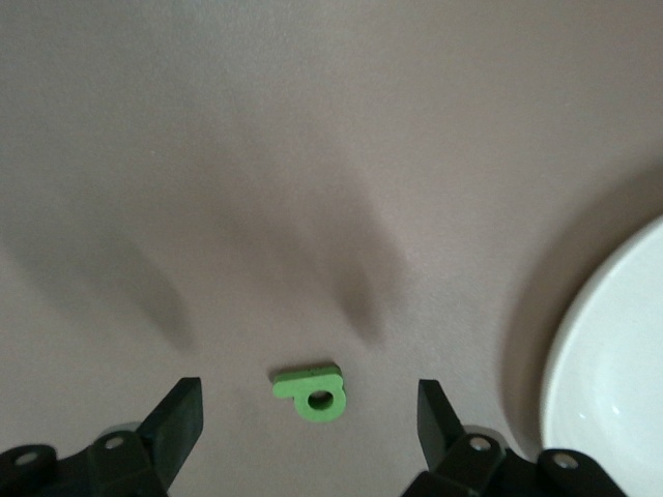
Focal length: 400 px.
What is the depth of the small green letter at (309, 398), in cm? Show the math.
Actual span ~ 2.6 cm
Edge pixels: (304, 366), (314, 422)
Span in pixels = sqrt((314 - 304)**2 + (422 - 366)**2) = 57 px
Distance = focal length * actual span / span in pixels = 400 * 2.6 / 57 = 18.2 cm
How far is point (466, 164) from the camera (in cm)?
16.5
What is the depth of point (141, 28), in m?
0.147
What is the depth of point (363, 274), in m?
0.173
